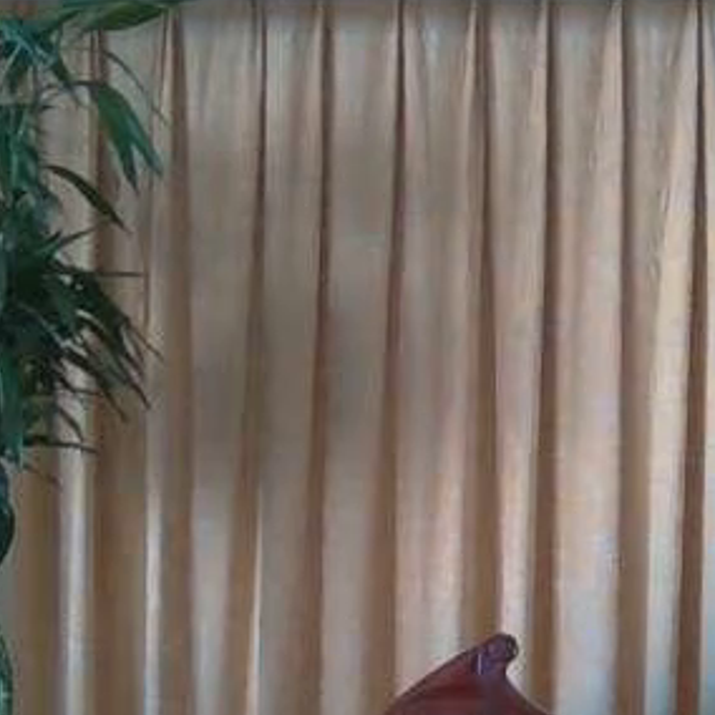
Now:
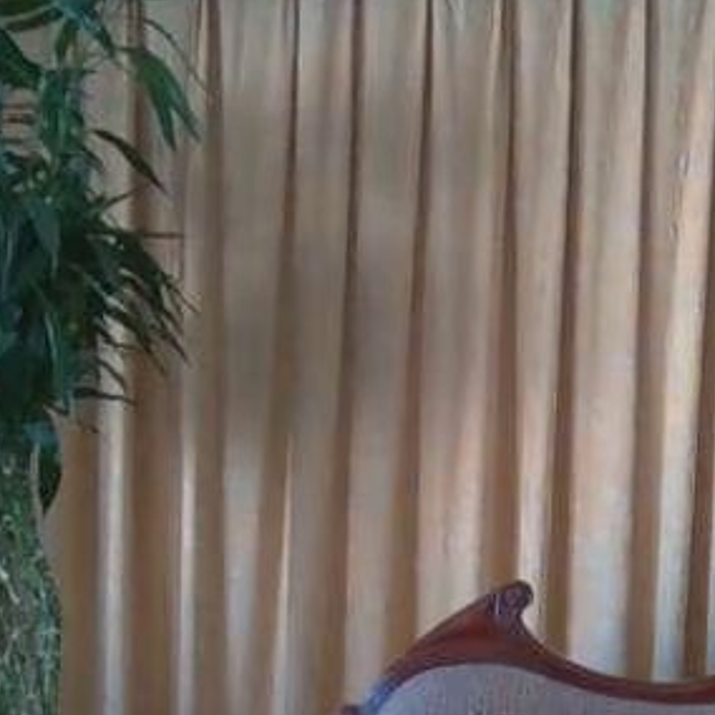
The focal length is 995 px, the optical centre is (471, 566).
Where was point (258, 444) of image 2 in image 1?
[226, 493]
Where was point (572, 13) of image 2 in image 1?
[547, 50]
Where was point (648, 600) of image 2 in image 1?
[638, 650]
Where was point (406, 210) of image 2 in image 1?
[379, 249]
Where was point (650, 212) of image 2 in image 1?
[631, 250]
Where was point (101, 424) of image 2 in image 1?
[60, 473]
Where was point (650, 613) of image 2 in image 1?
[640, 664]
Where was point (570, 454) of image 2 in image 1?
[553, 499]
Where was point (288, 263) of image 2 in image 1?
[257, 305]
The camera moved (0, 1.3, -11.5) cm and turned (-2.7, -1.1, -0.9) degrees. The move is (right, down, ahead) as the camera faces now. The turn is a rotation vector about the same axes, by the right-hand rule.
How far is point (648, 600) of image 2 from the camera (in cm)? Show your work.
Same point in image 1: (638, 650)
Lens distortion: small
Corrected for the turn = (638, 650) rotated by (2.7, 1.1, 0.9) degrees = (656, 606)
Shift in x = 656 - 648 = 8 px, too small to triangulate
Depth ≈ 245.7 cm
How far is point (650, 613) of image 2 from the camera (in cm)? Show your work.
Same point in image 1: (640, 664)
Lens distortion: small
Corrected for the turn = (640, 664) rotated by (2.7, 1.1, 0.9) degrees = (658, 620)
Shift in x = 658 - 650 = 8 px, too small to triangulate
Depth ≈ 245.9 cm
